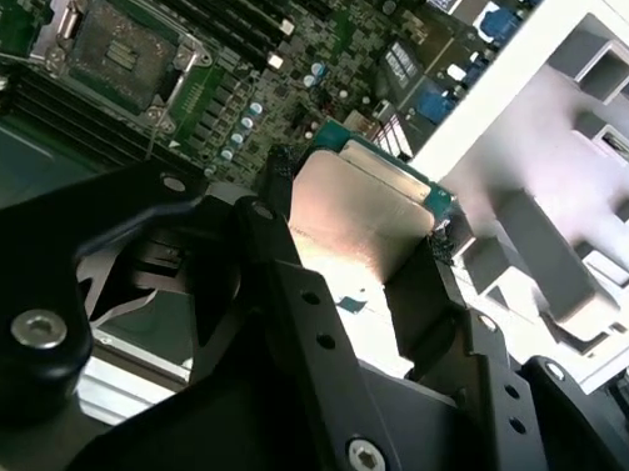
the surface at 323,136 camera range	13.3 centimeters
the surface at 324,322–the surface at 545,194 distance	36.7 centimeters
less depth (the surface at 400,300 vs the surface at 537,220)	the surface at 400,300
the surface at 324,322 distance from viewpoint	8.1 centimeters
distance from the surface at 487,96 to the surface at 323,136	9.4 centimeters
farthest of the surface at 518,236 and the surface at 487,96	the surface at 518,236
